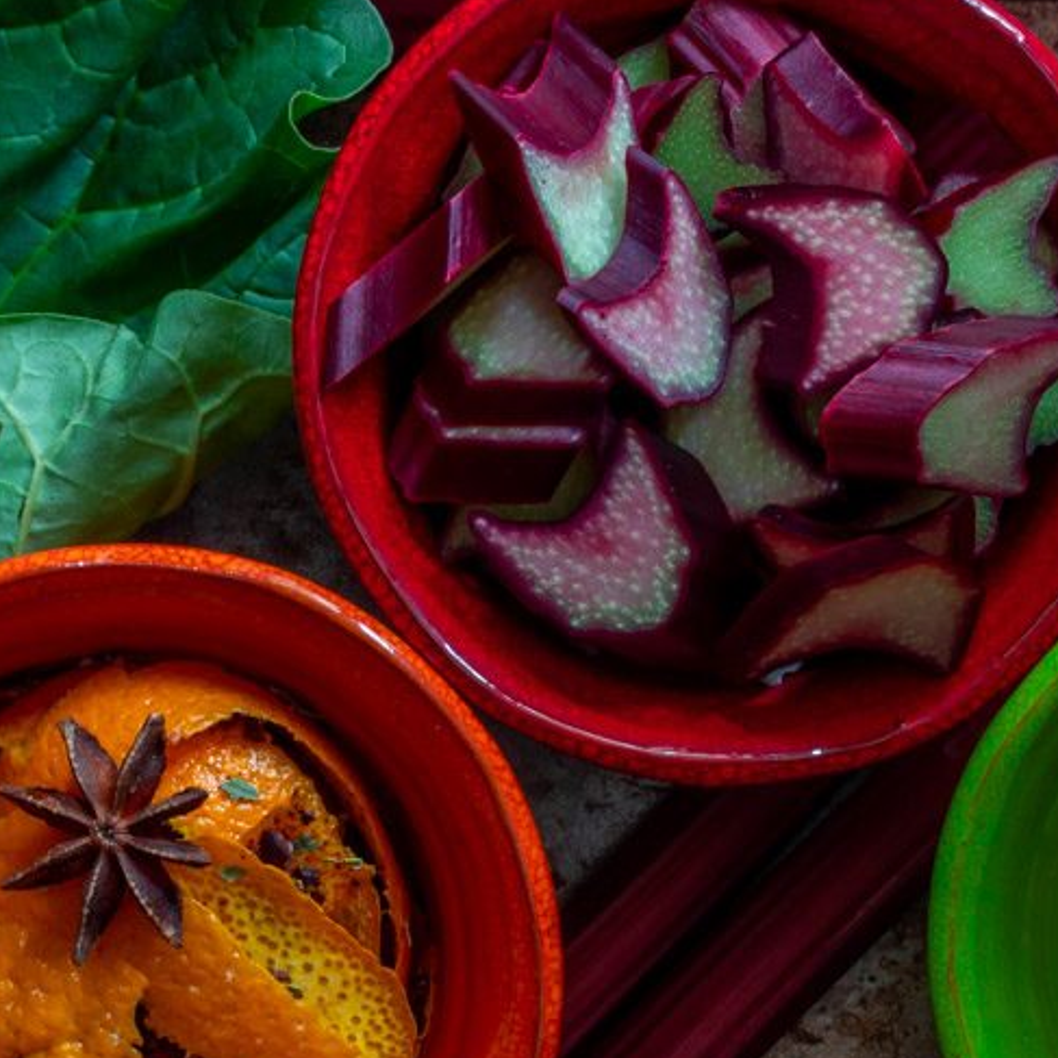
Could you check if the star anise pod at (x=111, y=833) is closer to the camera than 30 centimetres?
No.
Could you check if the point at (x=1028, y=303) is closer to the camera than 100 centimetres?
Yes.
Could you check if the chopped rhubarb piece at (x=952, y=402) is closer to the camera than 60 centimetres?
Yes.
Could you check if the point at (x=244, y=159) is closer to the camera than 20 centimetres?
No.
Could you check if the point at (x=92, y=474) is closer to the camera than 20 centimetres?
No.
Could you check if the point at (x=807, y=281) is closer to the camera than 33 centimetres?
No.
